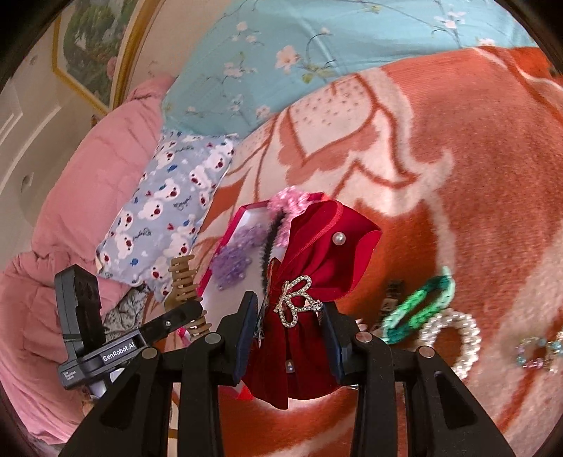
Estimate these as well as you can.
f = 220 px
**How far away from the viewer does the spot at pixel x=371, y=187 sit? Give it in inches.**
Its depth is about 11.0 in.

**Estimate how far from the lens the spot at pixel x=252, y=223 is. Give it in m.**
The spot at pixel x=252, y=223 sits about 0.406 m away.

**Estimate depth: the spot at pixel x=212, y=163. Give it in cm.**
Close to 60.0 cm.

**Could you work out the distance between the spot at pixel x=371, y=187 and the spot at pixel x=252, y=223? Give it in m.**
Somewhere around 0.225 m.

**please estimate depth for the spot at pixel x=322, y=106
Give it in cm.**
Close to 38.7 cm.

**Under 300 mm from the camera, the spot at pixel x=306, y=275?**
yep

